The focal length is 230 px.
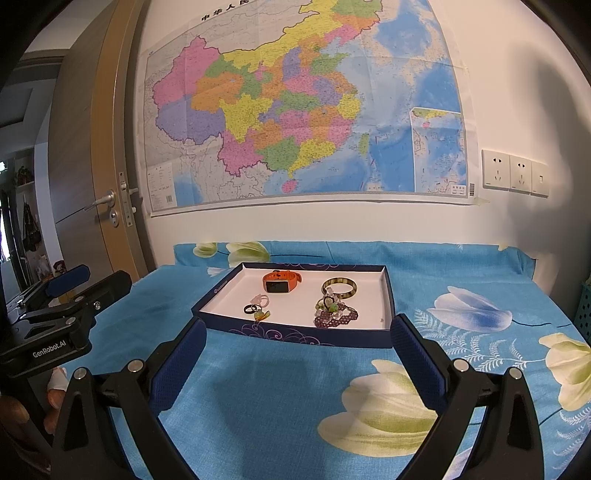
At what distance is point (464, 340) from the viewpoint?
0.228 meters

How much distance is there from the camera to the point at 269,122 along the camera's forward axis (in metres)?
0.449

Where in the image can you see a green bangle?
[340, 288]

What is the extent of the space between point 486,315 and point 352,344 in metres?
0.231

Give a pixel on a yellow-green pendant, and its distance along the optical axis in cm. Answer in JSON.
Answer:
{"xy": [256, 311], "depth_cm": 35.7}

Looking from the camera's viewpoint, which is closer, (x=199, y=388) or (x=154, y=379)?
(x=154, y=379)

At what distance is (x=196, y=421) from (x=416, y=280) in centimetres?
42.0

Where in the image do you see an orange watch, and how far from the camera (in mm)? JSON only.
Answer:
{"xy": [281, 282], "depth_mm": 400}

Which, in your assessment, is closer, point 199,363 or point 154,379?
point 154,379

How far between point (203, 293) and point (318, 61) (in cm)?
56.4

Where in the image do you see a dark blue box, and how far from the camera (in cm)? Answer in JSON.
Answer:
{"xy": [296, 333], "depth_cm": 27.8}

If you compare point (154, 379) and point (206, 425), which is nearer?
point (154, 379)

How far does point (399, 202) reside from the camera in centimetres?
44.4

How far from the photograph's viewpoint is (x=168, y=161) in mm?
560

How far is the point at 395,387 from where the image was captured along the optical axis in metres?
0.196

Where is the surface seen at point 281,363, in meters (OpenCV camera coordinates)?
(-0.019, 0.132, 0.253)

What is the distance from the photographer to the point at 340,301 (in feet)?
1.196

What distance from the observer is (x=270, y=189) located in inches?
20.22

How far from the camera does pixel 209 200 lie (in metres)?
0.569

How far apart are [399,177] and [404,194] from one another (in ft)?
0.124

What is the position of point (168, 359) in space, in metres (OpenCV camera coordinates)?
(-0.048, 0.039, 0.069)
